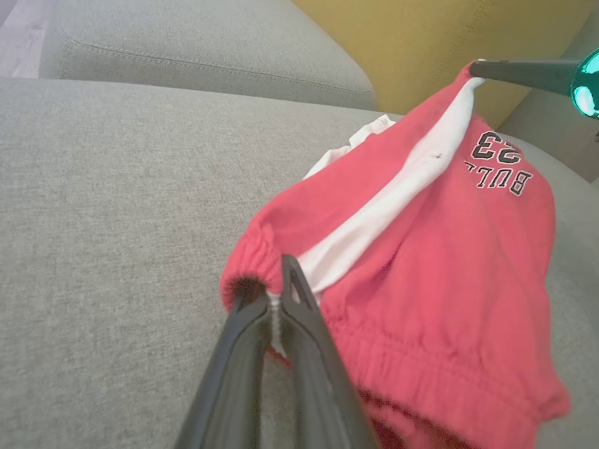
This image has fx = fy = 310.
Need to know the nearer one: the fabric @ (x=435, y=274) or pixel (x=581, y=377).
fabric @ (x=435, y=274)
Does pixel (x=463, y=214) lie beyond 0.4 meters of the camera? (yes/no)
no
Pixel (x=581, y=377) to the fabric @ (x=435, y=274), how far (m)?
0.140
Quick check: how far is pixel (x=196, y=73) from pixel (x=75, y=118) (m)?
0.269
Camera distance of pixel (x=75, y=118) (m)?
0.186
